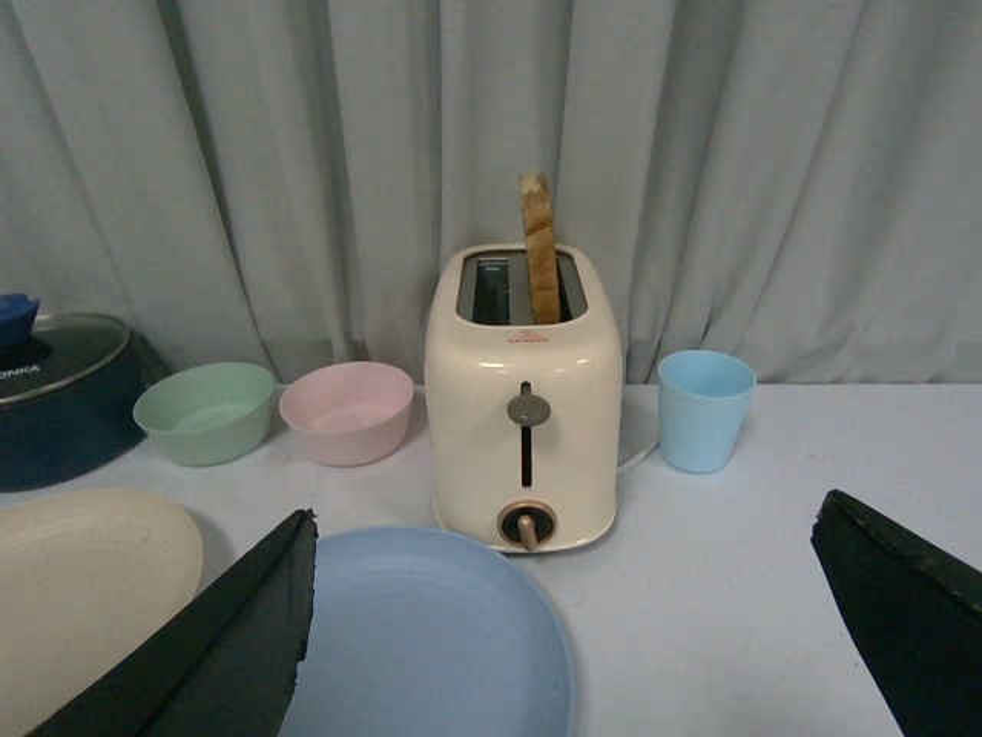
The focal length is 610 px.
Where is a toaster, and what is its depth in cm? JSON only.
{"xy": [523, 395], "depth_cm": 35.7}
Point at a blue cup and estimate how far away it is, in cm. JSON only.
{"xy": [691, 406], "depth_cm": 47.2}
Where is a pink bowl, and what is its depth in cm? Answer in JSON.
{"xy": [346, 410], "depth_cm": 59.5}
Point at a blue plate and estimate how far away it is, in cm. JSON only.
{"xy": [438, 641], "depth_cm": 37.3}
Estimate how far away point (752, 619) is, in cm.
38.9
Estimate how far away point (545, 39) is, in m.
0.455
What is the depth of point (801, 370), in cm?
61.3
